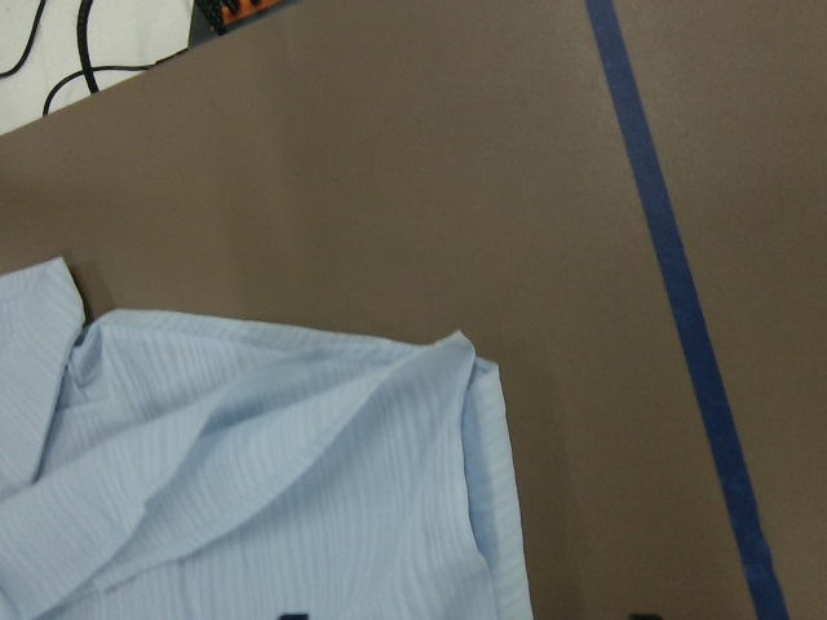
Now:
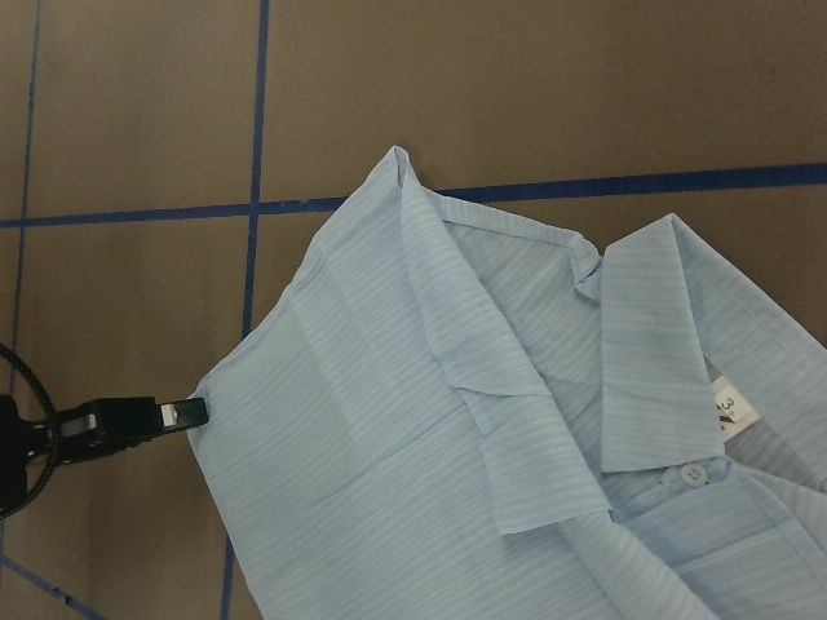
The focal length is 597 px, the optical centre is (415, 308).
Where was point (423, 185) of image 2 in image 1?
out of view
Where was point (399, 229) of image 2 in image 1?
out of view
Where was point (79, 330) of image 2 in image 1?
out of view
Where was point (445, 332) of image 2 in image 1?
out of view
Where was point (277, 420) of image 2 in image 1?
out of view
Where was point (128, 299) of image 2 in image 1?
out of view
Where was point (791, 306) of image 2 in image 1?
out of view
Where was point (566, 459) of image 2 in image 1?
out of view
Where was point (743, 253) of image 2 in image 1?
out of view
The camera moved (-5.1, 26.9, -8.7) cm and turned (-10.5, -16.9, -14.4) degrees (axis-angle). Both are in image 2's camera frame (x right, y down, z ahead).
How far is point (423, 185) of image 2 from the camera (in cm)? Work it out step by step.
In image 1: out of view, so can't triangulate
Estimated depth ≈ 39.6 cm
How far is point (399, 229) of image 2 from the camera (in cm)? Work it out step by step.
In image 1: out of view, so can't triangulate
Estimated depth ≈ 39.5 cm
